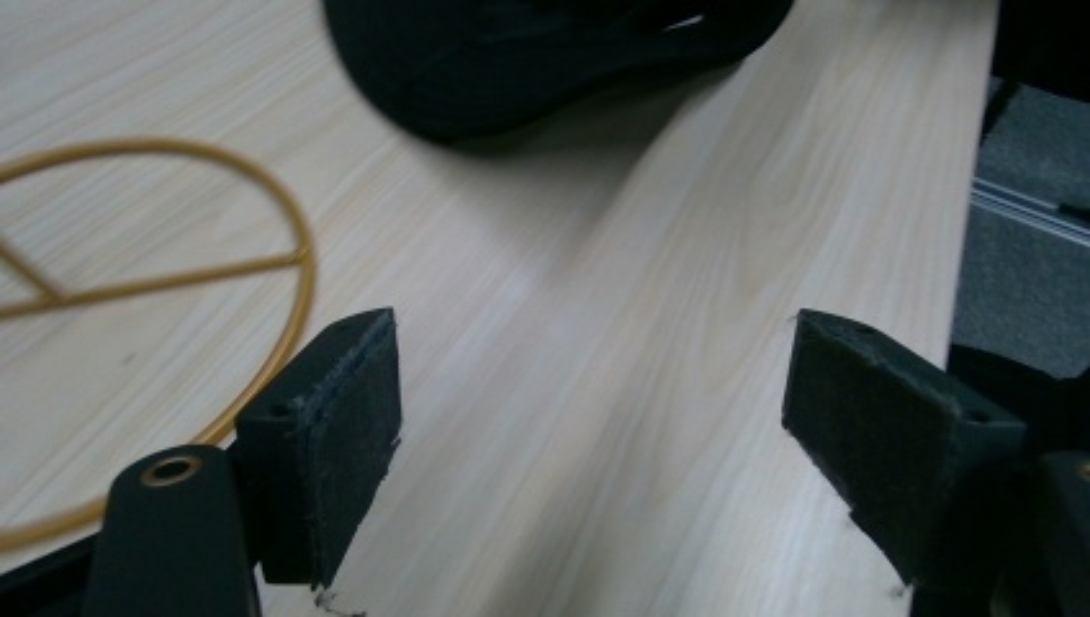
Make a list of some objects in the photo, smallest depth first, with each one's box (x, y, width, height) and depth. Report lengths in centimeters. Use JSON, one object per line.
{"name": "gold metal ring", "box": [0, 136, 316, 417], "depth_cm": 18.4}
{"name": "black cap", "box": [324, 0, 468, 141], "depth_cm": 24.7}

